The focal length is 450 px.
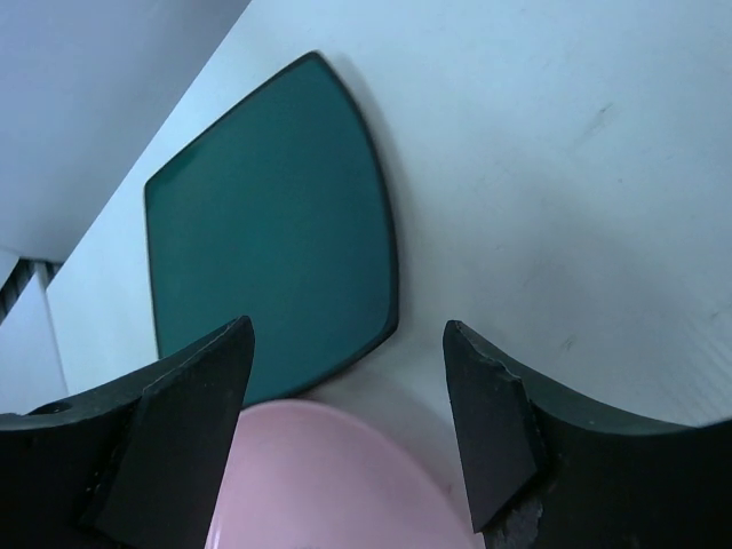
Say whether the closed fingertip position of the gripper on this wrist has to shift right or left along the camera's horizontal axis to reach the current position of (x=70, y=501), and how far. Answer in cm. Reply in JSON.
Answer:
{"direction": "left", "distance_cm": 3.4}

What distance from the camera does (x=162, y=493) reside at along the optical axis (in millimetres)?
85

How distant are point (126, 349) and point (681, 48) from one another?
0.381m

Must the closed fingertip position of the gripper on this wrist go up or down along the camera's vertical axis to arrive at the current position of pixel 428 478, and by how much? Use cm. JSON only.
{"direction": "down", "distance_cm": 6.2}

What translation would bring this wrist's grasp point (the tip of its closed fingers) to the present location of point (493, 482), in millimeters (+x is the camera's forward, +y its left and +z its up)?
(-52, -34, -27)

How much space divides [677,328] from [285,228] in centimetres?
18.5

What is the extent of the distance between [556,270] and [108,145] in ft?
1.308

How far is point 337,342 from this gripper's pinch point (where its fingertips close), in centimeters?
6.8

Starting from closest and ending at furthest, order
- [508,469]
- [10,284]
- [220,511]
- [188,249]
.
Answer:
[508,469] < [220,511] < [188,249] < [10,284]

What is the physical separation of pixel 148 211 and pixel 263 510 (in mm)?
215

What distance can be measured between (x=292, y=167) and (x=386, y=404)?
0.450 feet

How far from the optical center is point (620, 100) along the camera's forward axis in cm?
18.2

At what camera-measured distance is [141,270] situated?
0.350 m

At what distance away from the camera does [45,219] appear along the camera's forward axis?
428mm

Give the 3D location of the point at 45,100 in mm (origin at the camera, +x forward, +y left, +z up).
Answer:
(349, 253, 143)

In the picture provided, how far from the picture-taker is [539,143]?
19.7cm

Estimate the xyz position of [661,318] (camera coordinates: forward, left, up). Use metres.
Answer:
(0.163, -0.109, -0.014)

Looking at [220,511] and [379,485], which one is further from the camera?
[220,511]

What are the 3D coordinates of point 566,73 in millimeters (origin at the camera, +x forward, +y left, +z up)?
(195, -88, 91)

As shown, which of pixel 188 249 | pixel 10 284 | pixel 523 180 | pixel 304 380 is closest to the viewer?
pixel 523 180

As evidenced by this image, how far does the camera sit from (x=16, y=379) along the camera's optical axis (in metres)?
0.434

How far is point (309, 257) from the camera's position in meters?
0.234

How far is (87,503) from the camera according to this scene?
0.063 meters

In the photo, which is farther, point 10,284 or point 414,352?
point 10,284

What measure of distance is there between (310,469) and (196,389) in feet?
0.470

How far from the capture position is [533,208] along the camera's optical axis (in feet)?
0.637

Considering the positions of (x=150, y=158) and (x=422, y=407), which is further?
(x=150, y=158)
